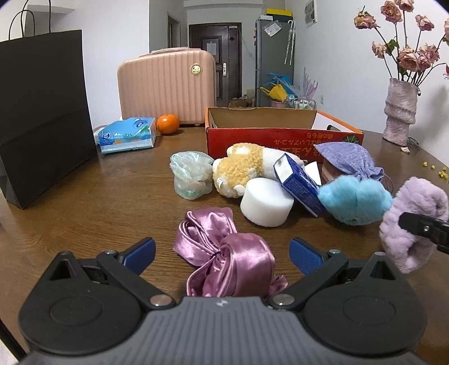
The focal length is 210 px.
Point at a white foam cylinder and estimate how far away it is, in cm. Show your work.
Pixel: (265, 204)
Edges: (243, 195), (290, 210)
Span in the image = √((290 − 243)² + (210 − 195)²) = 49 px
Physical span ≈ 5.6 cm
Depth = focal length × physical span / span in the image = 210 × 5.6 / 49 = 24.0 cm
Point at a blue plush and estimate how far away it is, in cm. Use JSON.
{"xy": [354, 202], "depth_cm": 19.0}
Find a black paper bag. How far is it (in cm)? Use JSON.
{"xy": [61, 114], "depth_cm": 32.5}
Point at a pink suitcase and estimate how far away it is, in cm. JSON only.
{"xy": [170, 80], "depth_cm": 54.0}
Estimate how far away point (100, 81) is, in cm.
240.2
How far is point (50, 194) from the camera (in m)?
0.30
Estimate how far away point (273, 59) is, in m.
2.58
